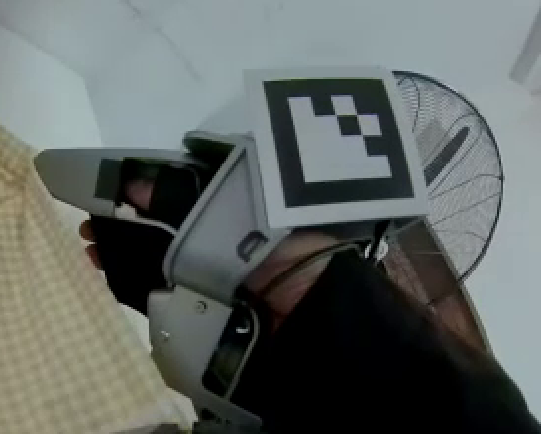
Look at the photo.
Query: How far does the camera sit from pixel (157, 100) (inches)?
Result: 22.2 in.
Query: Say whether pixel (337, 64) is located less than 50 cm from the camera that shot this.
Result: No.
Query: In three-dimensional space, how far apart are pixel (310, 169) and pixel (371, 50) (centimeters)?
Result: 83.8 cm.
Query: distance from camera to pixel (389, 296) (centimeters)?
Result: 12.6 cm.
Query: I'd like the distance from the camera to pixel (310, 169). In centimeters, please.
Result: 11.1 cm.
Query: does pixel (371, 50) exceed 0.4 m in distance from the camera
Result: Yes.
